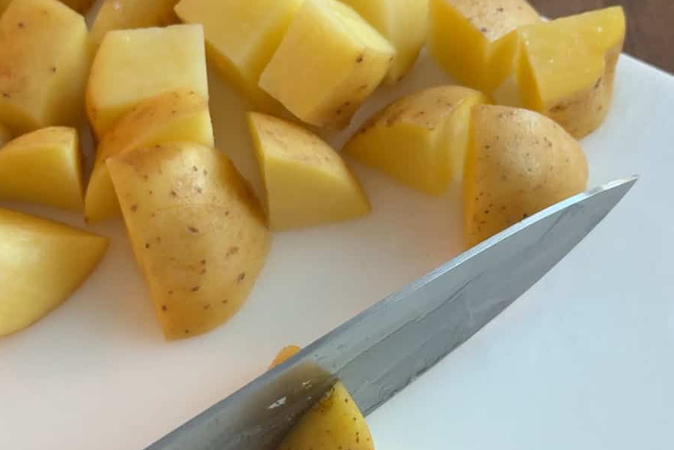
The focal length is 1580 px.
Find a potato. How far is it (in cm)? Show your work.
Pixel: (190, 232)
Edges: (163, 143), (220, 323)
Apparent span = sqrt((220 - 163)**2 + (323 - 143)**2) = 189 px
Actual span ~ 3.7 cm
Depth = focal length * actual span / apparent span = 1580 * 3.7 / 189 = 30.9 cm
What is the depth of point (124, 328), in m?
0.319
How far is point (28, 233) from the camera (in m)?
0.320
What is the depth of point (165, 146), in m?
0.315
